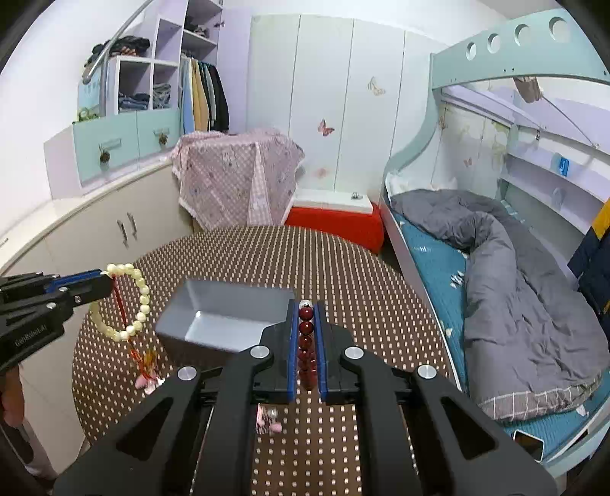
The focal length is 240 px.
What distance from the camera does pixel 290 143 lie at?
56.69 inches

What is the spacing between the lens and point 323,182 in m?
1.783

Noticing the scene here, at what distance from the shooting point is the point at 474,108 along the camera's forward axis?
48.24 inches

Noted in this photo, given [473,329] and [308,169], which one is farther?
[308,169]

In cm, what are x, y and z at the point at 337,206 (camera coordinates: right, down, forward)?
(22.5, -28.8, 156.0)

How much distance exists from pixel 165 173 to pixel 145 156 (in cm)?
14.8

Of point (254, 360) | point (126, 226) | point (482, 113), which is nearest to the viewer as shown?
point (254, 360)

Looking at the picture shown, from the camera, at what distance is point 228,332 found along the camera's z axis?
283mm

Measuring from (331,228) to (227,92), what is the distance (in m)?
1.267

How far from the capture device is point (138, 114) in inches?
29.83

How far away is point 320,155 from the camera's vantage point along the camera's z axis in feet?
5.494

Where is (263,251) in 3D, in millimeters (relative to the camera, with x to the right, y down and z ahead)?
(-78, 4, 454)

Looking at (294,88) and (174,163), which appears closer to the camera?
(174,163)

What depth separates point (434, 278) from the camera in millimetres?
860

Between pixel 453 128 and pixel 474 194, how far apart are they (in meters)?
0.549

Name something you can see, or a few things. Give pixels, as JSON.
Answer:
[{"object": "dark red bead bracelet", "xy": [306, 343]}, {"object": "grey duvet", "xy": [515, 290]}]

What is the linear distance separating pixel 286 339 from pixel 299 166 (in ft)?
5.395

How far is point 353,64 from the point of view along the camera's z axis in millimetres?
1274
